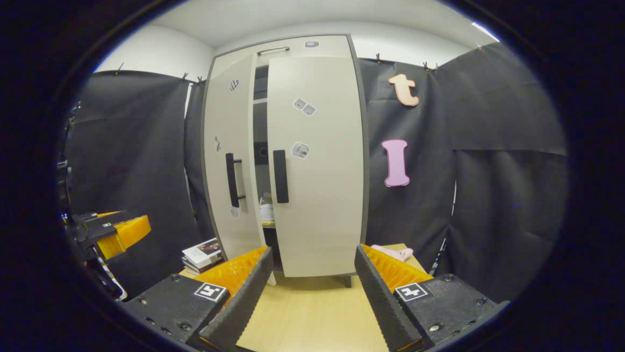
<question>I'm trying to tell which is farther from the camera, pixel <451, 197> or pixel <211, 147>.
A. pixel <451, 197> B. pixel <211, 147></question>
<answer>A.</answer>
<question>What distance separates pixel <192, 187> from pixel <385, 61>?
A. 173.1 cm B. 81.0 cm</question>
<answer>A.</answer>
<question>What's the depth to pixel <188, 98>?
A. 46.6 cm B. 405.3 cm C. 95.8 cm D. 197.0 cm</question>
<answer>C.</answer>
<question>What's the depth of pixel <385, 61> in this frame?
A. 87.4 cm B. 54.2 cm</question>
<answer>A.</answer>
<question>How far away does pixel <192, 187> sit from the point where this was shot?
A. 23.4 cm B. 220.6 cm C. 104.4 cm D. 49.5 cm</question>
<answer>C.</answer>
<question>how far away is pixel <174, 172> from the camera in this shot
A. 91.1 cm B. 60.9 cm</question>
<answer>A.</answer>
